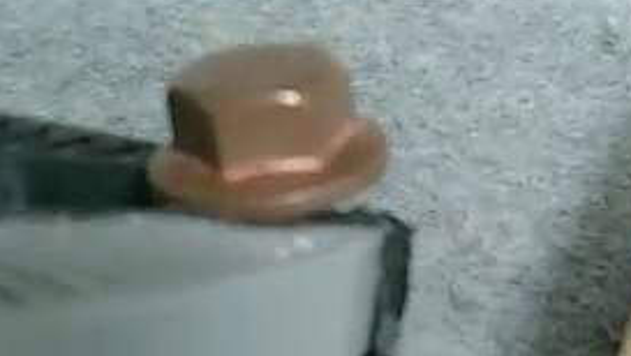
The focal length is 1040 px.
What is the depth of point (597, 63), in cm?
41.2
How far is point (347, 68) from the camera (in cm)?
38.5
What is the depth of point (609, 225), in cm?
33.1
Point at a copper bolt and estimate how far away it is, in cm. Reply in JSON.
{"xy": [271, 144], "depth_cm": 8.7}
